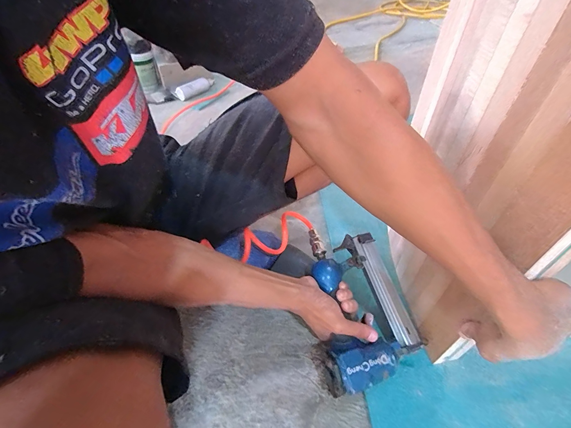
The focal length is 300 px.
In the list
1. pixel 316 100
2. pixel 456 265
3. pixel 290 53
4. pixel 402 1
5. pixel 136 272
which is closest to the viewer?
pixel 290 53

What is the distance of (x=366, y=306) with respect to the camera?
21.64 inches

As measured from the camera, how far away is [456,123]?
382mm

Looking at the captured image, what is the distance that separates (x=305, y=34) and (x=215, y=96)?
3.497ft

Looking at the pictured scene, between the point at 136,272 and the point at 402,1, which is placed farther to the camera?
the point at 402,1

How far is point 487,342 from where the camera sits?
303mm

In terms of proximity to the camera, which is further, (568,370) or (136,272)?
(568,370)

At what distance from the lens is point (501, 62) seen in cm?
29.6

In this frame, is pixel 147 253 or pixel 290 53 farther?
pixel 147 253

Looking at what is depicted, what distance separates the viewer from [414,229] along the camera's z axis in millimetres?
250

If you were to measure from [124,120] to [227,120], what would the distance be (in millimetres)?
201

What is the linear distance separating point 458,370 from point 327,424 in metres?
0.224

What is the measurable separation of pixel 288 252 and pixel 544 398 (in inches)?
17.43

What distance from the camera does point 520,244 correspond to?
0.288 meters

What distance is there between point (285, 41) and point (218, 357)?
0.468m

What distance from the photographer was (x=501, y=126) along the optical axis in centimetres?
30.1

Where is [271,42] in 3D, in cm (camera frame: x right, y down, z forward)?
(-0.9, -10.9, 19.0)

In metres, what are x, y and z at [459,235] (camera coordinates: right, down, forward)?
(0.141, 0.017, 0.241)

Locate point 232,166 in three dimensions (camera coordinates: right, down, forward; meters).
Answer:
(-0.071, -0.064, 0.399)

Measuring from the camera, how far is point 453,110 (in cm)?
39.0

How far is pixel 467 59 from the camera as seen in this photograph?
36.2 cm

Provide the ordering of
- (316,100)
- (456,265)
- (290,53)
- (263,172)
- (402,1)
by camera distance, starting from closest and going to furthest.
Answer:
(290,53) → (316,100) → (456,265) → (263,172) → (402,1)

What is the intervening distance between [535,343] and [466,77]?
0.295 metres
